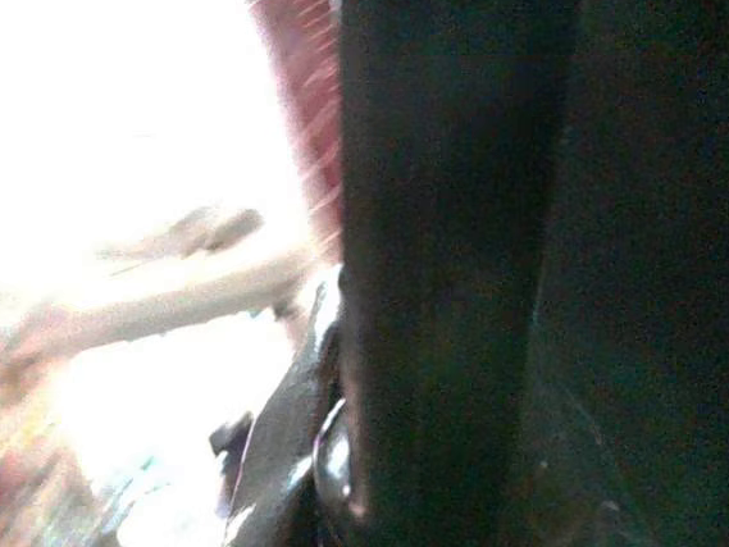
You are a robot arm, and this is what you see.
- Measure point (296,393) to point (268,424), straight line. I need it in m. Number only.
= 0.005
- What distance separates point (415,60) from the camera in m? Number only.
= 0.054
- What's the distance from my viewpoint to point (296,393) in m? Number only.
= 0.068
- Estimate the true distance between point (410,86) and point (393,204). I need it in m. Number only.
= 0.013
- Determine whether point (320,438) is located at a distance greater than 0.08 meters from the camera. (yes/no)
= no
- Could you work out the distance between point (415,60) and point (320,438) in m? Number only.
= 0.044
